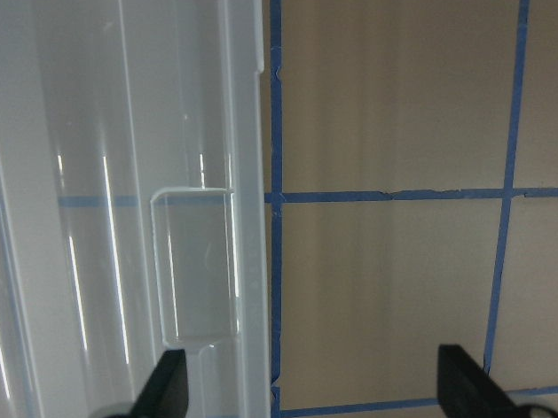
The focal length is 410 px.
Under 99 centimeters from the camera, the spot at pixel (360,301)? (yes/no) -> Yes
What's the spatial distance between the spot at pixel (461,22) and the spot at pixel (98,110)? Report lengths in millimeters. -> ~338 millimeters
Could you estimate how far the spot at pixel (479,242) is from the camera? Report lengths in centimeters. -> ~43.0 centimeters
